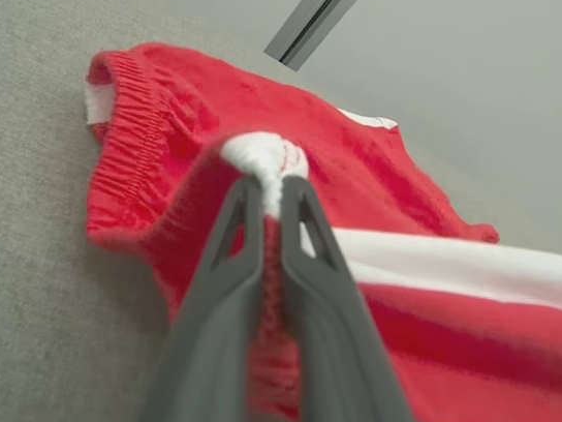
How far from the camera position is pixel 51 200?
0.604ft

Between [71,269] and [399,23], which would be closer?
[71,269]

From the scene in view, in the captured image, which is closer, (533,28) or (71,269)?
(71,269)

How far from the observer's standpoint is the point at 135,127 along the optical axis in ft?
0.645

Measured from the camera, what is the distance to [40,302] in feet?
0.527

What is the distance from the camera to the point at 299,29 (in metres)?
0.718

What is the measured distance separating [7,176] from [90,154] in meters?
0.037

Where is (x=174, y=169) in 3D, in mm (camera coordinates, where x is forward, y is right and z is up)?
(198, -42, 17)

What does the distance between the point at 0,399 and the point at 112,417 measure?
0.032 m

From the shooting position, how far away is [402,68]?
2.524 feet

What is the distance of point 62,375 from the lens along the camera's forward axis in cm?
15.3

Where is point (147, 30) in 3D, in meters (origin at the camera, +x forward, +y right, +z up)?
(0.308, -0.085, 0.114)

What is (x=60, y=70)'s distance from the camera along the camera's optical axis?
22.9cm

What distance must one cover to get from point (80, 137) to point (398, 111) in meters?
0.669

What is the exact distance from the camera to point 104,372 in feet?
0.529

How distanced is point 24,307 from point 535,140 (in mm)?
903

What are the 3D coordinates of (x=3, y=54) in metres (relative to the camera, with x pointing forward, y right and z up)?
(0.214, -0.122, 0.068)

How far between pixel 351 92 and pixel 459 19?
0.191m

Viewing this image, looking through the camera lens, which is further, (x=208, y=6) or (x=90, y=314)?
(x=208, y=6)

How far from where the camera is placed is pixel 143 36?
299mm

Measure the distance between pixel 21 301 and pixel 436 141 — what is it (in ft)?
2.621
